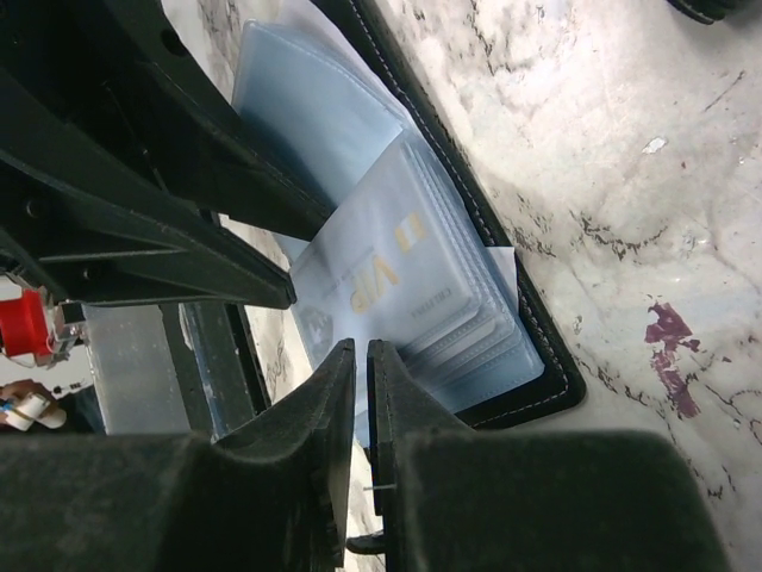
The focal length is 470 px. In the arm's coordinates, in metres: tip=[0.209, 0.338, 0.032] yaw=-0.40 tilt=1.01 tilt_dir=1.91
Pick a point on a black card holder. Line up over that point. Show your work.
Black card holder: pixel (554, 392)
Going straight down, the gripper lands at: (368, 350)
Gap right in the picture ≈ 0.056 m
Gap up in the picture ≈ -0.004 m
Picture right, in the arm's axes = (cos(yaw), sin(yaw)) = (cos(-0.40), sin(-0.40)) = (0.921, -0.389)
Picture up, in the arm's axes = (-sin(yaw), cos(yaw)) = (0.389, 0.921)
Move = gap right * picture right + gap up * picture up = 0.056 * (0.921, -0.389) + (-0.004) * (0.389, 0.921) = (0.050, -0.025) m
Goal = tip + move = (0.209, 0.338) + (0.050, -0.025) = (0.259, 0.313) m
Distance to move = sqrt(0.050^2 + (-0.025)^2) = 0.056 m
Lined up before the move (within 0.02 m)? 0.056 >= 0.02, so no
